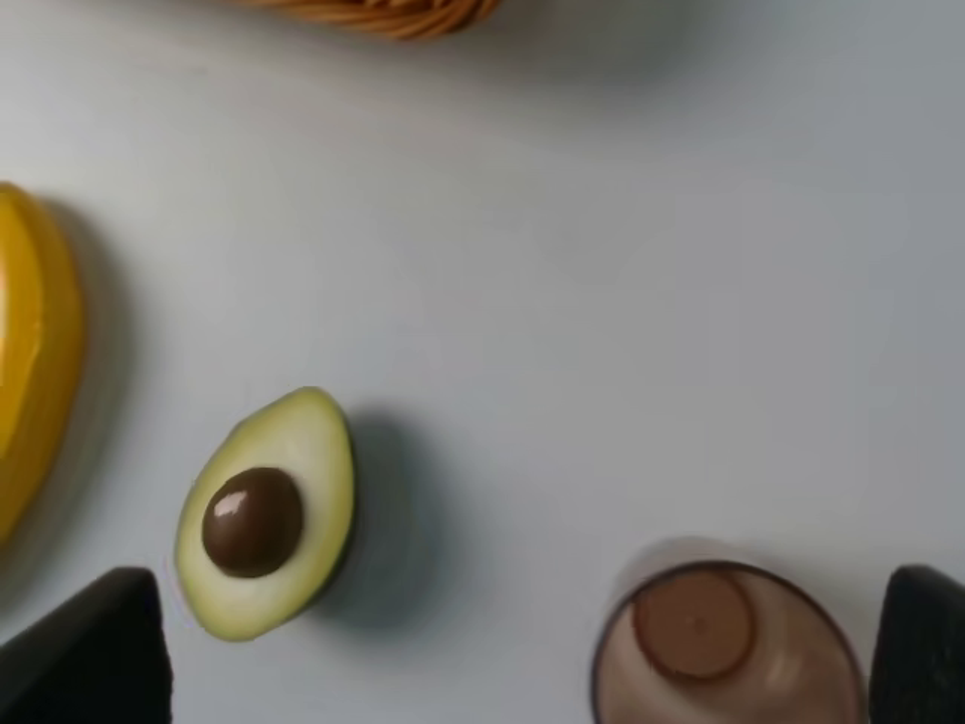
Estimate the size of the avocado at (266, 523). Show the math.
True size ≈ 8.0 cm
Opposite edges: (196, 615), (344, 422)
Size in pixels = √((344 - 196)² + (615 - 422)²) = 243 px
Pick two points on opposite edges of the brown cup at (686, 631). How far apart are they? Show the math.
True size ≈ 5.9 cm
Opposite edges: (603, 631), (840, 631)
Size in pixels = 840 - 603 = 237 px
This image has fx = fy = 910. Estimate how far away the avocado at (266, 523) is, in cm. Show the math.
Distance = focal length × true size / size in pixels = 910 × 8.0 / 243 = 30.0 cm
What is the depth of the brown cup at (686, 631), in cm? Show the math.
Distance = focal length × true size / size in pixels = 910 × 5.9 / 237 = 22.7 cm
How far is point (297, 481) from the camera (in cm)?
31.5
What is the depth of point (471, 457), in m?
0.346
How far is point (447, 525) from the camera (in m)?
0.345
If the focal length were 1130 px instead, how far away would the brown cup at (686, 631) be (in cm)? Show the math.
Distance = focal length × true size / size in pixels = 1130 × 5.9 / 237 = 28.1 cm
